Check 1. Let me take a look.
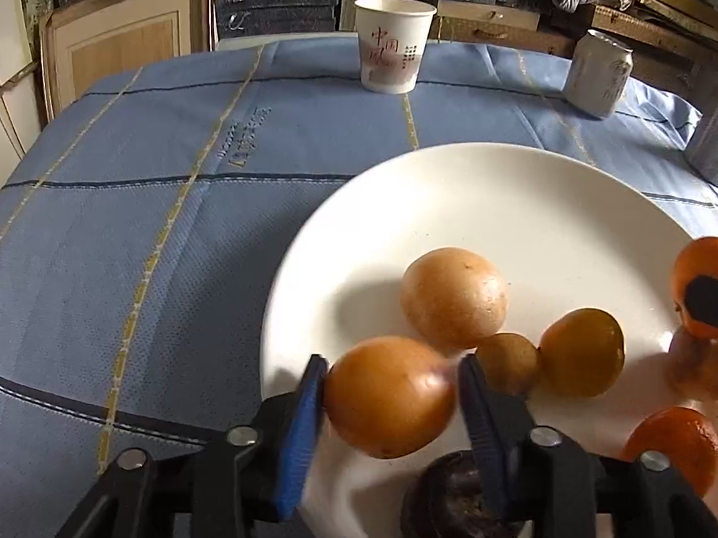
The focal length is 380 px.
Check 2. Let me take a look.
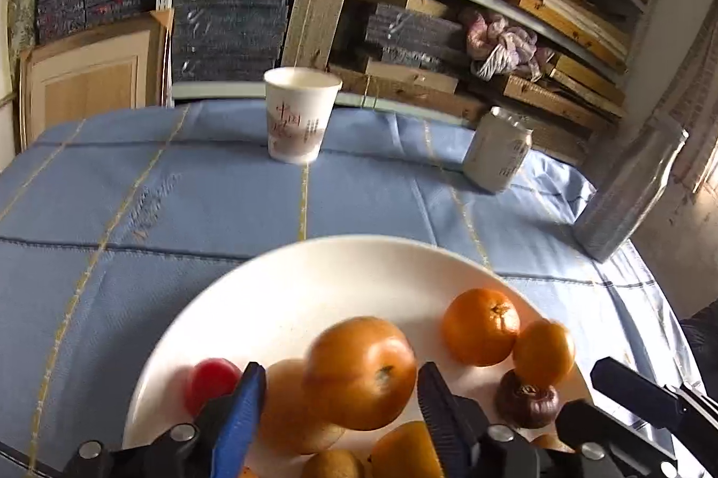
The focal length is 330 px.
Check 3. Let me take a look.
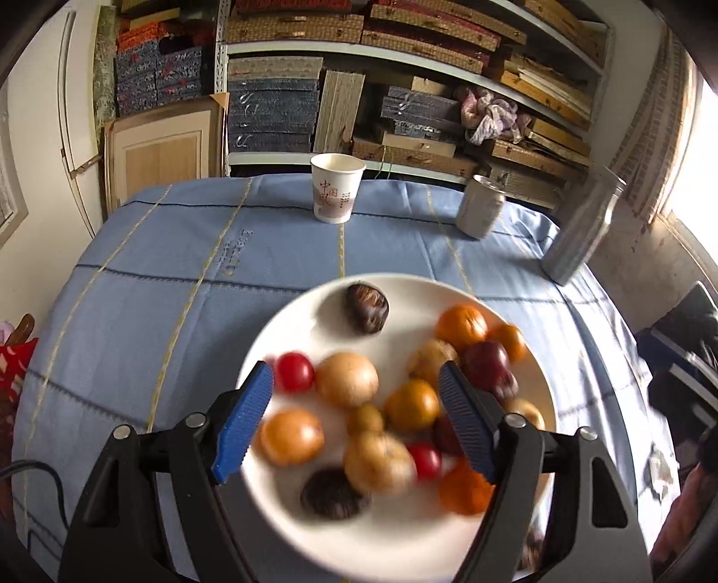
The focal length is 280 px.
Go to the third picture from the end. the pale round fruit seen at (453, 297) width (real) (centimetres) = 4.2
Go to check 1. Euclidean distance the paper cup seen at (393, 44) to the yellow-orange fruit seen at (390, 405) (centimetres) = 29.2
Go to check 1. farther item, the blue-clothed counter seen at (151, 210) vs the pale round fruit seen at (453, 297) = blue-clothed counter
